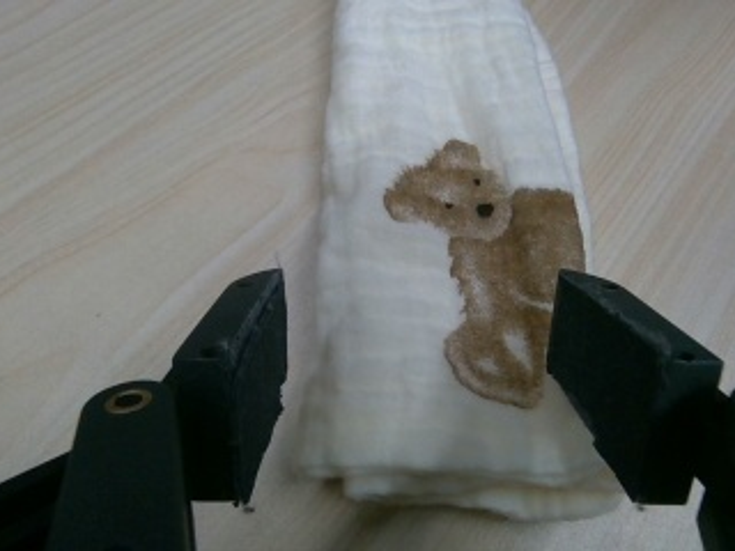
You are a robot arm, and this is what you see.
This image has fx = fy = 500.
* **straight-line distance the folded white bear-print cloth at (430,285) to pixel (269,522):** 3 inches.
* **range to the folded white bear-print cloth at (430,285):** 5 inches.
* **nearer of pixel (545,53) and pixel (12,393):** Pixel (12,393).
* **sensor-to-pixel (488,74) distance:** 7 inches.
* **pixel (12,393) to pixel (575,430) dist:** 5 inches.
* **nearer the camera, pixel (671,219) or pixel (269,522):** Pixel (269,522).
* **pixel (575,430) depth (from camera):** 4 inches.
